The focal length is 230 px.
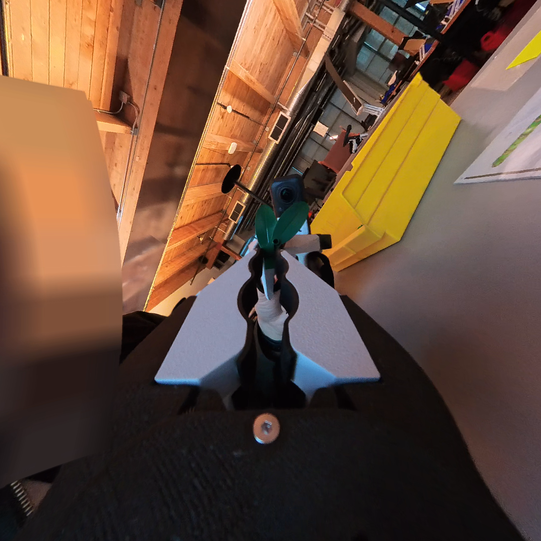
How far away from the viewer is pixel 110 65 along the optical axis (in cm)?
244.5

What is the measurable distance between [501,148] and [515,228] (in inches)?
5.10

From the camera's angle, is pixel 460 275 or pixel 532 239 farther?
pixel 460 275

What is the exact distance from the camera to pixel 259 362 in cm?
35.2

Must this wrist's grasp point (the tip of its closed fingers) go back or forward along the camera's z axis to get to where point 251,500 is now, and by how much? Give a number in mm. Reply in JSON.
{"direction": "back", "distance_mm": 112}

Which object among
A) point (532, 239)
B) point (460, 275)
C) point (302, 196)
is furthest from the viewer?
point (302, 196)

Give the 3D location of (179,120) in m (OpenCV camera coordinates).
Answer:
(-1.258, -2.070, 3.131)

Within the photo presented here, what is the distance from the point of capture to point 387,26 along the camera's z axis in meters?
4.411

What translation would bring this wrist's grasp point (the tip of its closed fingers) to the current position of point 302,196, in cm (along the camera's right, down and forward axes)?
(4.4, -8.3, 14.2)

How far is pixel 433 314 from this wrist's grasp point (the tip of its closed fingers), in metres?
0.135

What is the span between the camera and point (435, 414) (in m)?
0.056

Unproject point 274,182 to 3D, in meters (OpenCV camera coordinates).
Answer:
(0.006, -0.112, 0.290)

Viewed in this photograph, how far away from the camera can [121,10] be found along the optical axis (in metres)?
2.243

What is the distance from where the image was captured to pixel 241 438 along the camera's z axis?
0.049 metres

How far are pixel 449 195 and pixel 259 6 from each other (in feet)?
17.764

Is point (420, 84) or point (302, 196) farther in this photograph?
point (420, 84)

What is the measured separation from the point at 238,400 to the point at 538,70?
55.0 cm

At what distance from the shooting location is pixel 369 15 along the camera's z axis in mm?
4493

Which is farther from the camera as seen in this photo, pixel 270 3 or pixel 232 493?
pixel 270 3

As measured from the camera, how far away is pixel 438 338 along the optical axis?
155 mm

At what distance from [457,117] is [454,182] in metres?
0.199

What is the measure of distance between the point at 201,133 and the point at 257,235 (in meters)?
4.210

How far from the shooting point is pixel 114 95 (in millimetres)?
2668

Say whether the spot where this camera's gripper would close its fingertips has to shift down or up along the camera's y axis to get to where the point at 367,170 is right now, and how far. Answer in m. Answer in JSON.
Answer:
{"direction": "up", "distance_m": 0.119}

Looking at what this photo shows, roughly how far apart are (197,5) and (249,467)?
3.843m

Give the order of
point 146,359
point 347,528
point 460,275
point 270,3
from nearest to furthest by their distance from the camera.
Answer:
point 347,528 < point 146,359 < point 460,275 < point 270,3

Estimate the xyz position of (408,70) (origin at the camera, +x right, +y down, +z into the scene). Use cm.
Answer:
(244.7, -356.5, 403.6)
